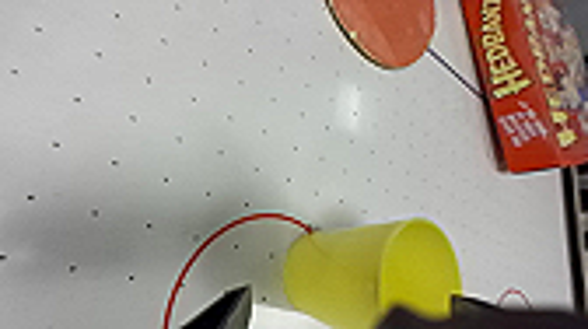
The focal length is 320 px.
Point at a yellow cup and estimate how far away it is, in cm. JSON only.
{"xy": [372, 274], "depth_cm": 14.3}
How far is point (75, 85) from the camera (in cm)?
15.3
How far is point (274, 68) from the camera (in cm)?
22.5
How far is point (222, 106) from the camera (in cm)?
19.7
